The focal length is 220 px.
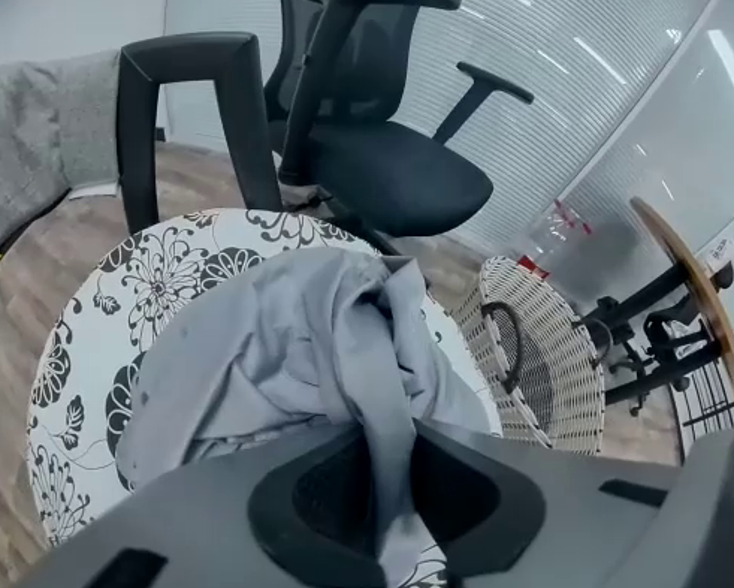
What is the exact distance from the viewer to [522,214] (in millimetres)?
980

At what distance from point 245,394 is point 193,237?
157 mm

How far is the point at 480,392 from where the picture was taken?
0.579ft

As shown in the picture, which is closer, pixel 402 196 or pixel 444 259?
pixel 402 196

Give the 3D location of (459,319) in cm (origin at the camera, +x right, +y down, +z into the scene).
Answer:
(17.5, 4.7, 40.4)

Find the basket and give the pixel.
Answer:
(544, 373)

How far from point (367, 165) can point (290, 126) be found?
0.485 ft

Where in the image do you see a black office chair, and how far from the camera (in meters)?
[372,162], 0.393 meters

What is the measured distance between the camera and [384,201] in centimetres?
34.4

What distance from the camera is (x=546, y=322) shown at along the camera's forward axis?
490mm

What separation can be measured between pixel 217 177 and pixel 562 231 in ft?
5.421

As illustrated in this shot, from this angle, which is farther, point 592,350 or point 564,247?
point 564,247

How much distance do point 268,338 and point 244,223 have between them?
0.467 feet

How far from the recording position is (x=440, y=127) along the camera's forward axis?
642 mm

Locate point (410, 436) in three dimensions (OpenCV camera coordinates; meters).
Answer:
(0.018, 0.061, 0.085)

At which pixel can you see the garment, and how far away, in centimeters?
[281, 356], 11.2 centimeters

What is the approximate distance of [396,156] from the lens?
0.455 meters

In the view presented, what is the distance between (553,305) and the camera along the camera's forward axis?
1.535ft

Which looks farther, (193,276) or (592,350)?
(592,350)

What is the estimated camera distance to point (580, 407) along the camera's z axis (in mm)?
336
